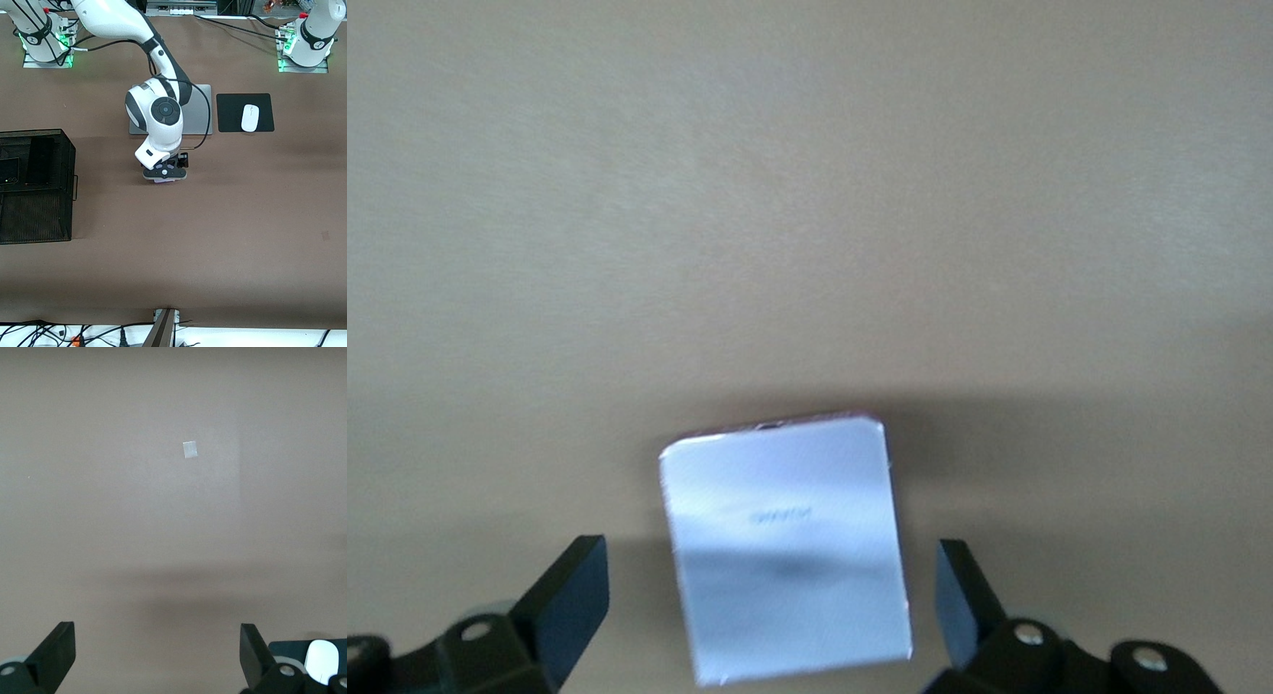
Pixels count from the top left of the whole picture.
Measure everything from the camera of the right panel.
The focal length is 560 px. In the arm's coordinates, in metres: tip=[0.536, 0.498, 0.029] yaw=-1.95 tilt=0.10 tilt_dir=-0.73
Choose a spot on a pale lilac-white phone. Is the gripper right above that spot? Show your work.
Pale lilac-white phone: at (785, 547)
Spot straight below the gripper: (777, 535)
Error right in the picture ≈ 0.003 m
Error up in the picture ≈ -0.004 m
Picture right, in the arm's axes = (cos(yaw), sin(yaw)) = (cos(-1.95), sin(-1.95)) = (-0.370, -0.929)
Picture up, in the arm's axes = (-sin(yaw), cos(yaw)) = (0.929, -0.370)
Move = error right · picture right + error up · picture up = 0.003 · (-0.370, -0.929) + (-0.004) · (0.929, -0.370) = (-0.005, -0.001) m
Target = tip + move = (0.536, 0.498) + (-0.005, -0.001) = (0.531, 0.497) m
Distance to move = √((-0.005)² + (-0.001)²) = 0.005 m
Lined up (within 0.02 m)? 0.005 < 0.02, so yes
